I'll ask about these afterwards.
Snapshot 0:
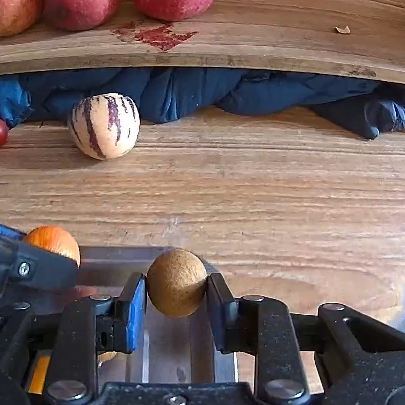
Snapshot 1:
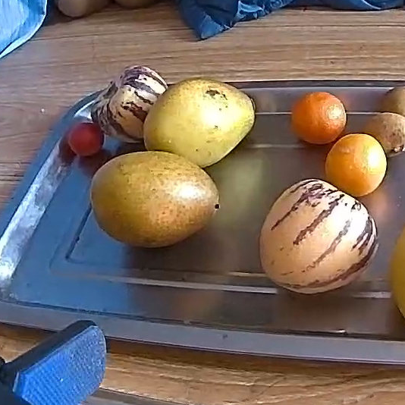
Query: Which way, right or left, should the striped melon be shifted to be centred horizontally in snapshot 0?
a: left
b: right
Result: b
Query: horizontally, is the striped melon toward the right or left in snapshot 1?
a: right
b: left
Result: a
